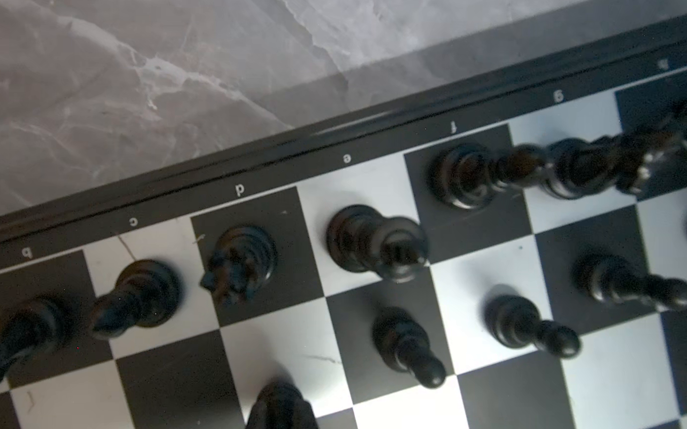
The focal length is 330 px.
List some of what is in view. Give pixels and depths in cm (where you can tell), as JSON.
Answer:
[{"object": "silver square", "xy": [281, 351], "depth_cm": 10.5}, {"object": "black pawn", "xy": [280, 392]}]

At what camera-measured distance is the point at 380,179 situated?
0.112 metres

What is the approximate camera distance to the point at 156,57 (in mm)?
116

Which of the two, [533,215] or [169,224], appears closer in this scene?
[169,224]

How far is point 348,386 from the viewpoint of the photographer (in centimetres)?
11.0

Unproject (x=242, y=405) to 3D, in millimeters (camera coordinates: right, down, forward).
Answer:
(-34, 59, 103)

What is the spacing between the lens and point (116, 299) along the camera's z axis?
0.071 metres

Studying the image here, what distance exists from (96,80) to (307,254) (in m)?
0.099

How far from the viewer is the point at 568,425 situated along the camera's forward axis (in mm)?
126

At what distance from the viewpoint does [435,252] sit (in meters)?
0.116

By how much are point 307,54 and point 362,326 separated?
0.094 metres

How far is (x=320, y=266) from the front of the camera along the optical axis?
108mm

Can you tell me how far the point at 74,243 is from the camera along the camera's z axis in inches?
3.64

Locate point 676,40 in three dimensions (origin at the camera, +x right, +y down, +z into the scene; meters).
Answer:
(0.104, -0.051, 0.131)

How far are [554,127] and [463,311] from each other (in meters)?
0.063

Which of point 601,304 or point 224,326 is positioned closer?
point 224,326

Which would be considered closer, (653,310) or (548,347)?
(548,347)

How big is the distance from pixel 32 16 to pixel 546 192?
19.0cm
